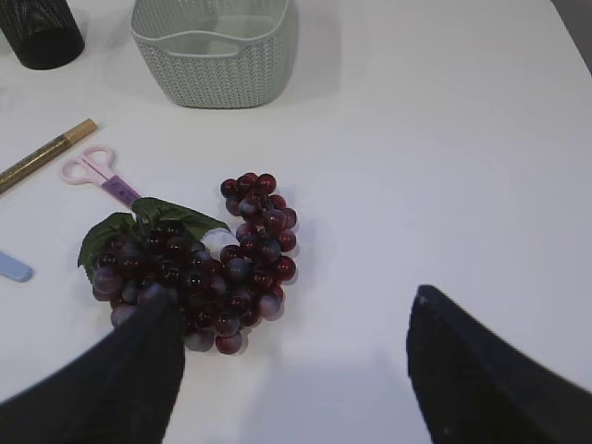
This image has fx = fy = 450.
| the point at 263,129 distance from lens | 0.479 m |
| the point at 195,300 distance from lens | 0.309 m |
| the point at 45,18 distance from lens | 0.510 m |
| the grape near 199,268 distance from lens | 0.311 m |
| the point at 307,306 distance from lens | 0.356 m |
